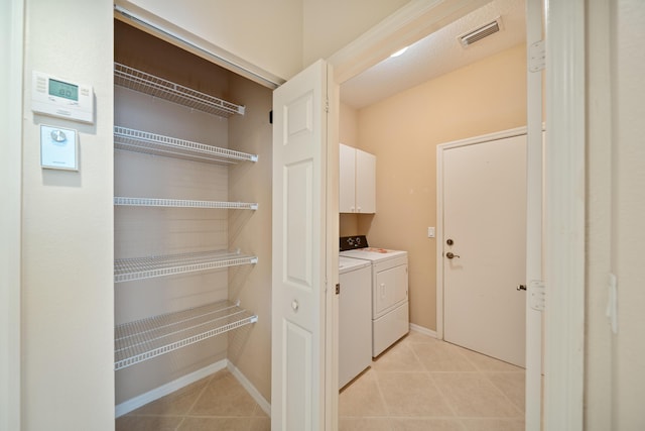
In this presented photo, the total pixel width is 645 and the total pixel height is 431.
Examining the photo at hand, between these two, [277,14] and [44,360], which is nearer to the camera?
[44,360]

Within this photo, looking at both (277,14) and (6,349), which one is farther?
(277,14)

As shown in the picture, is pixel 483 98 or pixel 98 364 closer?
pixel 98 364

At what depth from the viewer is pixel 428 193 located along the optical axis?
9.13 feet

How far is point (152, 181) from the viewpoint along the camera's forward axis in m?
1.71

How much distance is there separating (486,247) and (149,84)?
3141 millimetres

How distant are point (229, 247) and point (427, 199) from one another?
226 cm

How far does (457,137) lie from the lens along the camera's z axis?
8.48 feet

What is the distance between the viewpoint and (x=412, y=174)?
9.56ft

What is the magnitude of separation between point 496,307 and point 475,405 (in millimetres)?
979

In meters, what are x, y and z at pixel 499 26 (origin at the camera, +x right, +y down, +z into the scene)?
(1.49, -1.59, 1.97)

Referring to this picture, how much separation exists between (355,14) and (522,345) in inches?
117

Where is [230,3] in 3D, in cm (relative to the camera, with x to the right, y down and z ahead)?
(-45, -103, 114)

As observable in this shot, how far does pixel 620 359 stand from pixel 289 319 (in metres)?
1.17

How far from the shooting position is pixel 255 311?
5.83 feet

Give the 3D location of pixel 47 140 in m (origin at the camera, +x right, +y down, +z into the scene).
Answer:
(-0.89, -0.24, 0.75)

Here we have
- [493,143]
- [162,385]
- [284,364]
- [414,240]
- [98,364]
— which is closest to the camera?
[98,364]

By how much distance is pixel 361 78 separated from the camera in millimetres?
2662

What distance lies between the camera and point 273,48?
1.32 meters

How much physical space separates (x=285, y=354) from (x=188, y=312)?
1.01 metres

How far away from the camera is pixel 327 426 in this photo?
1.14 m

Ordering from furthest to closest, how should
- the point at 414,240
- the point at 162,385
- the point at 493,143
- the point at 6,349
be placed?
the point at 414,240 > the point at 493,143 > the point at 162,385 > the point at 6,349

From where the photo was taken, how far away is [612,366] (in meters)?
0.53
